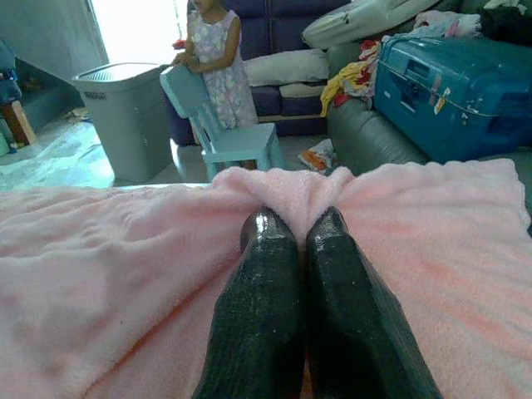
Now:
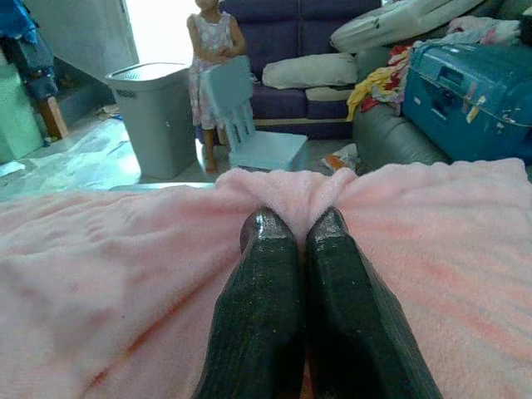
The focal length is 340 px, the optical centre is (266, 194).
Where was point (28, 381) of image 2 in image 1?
out of view
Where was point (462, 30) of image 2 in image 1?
[427, 24]
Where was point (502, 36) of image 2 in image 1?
[465, 29]
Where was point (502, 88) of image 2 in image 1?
[465, 80]
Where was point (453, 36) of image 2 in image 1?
[419, 30]
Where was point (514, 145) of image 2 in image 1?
[478, 134]
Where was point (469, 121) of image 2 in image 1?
[436, 113]
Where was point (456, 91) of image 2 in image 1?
[423, 84]
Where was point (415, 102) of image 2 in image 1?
[385, 96]
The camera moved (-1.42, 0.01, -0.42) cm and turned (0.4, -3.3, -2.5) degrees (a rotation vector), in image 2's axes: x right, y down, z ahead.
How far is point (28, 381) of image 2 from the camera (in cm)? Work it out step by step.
In image 1: out of view, so can't triangulate
Estimated depth ≈ 9.0 cm
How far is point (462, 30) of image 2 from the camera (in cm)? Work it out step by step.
In image 1: (427, 24)
Lens distortion: small
With the camera's turn undone = (427, 24) rotated by (-0.4, 3.3, 2.5) degrees = (459, 30)
Parallax in x = 459 − 462 = -3 px, too small to triangulate
Estimated depth ≈ 140.8 cm
